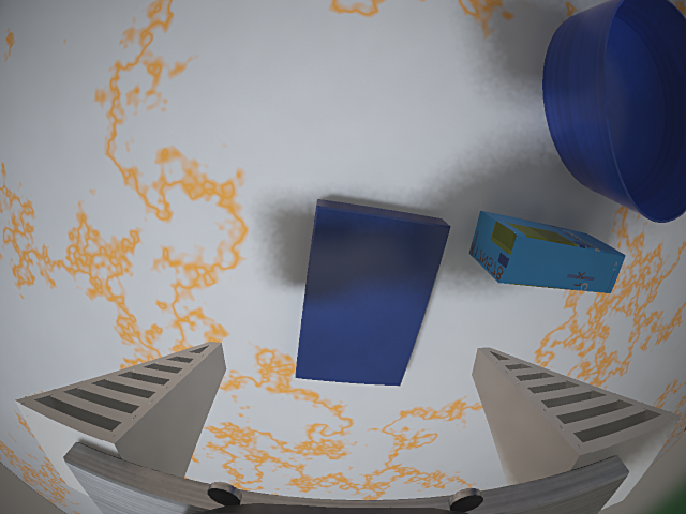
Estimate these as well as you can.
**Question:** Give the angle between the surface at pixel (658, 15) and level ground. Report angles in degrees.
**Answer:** 86 deg.

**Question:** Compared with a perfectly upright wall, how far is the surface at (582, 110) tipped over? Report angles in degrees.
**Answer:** 4 deg.

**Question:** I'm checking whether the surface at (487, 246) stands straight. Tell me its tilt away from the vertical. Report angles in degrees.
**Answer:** 0 deg.

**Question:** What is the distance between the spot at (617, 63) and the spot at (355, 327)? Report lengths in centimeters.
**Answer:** 18.8 cm.

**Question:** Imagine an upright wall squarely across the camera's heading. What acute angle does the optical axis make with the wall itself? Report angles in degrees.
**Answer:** 23 deg.

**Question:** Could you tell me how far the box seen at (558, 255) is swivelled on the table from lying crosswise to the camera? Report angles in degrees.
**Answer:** 8 deg.

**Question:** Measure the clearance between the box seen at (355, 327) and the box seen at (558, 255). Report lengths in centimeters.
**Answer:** 1.7 cm.

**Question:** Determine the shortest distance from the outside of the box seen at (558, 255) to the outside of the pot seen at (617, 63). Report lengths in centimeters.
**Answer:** 2.1 cm.

